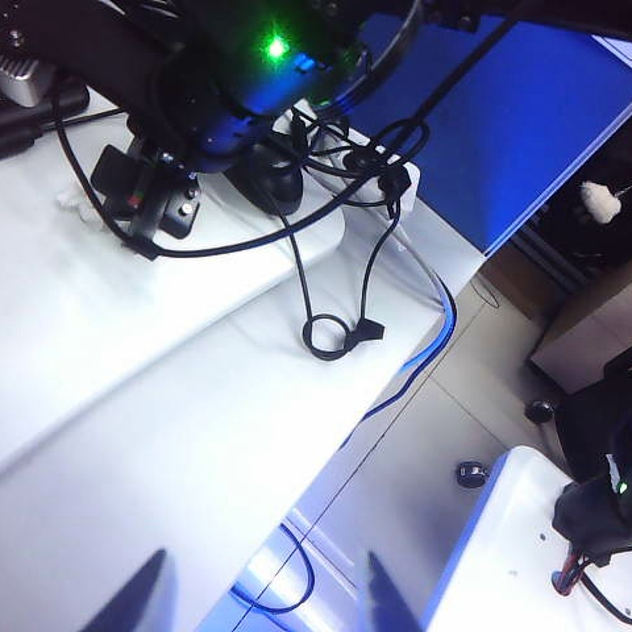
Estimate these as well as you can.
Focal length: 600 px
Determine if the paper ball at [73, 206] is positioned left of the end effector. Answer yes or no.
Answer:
yes
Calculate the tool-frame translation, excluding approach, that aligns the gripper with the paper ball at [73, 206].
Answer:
left 170 millimeters, down 57 millimeters
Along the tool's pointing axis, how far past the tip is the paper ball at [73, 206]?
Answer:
341 millimeters
